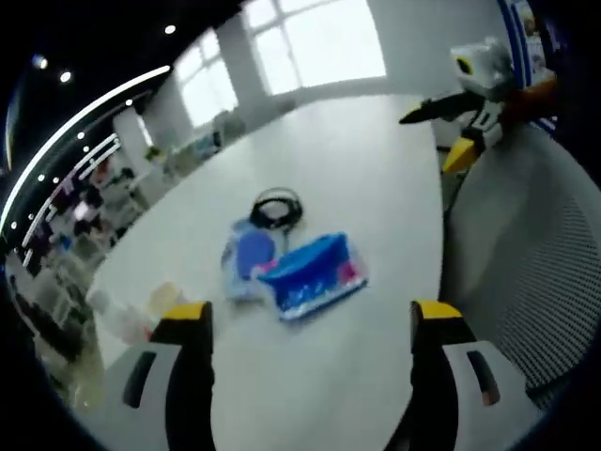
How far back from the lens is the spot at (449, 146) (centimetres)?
About 176.2 centimetres
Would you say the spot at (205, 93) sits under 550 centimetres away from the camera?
Yes
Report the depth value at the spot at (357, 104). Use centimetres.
About 122.5 centimetres
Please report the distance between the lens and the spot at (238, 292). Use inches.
About 10.9 inches
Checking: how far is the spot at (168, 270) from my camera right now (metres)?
About 0.384 metres
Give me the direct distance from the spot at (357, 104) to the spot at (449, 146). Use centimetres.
About 138.0 centimetres
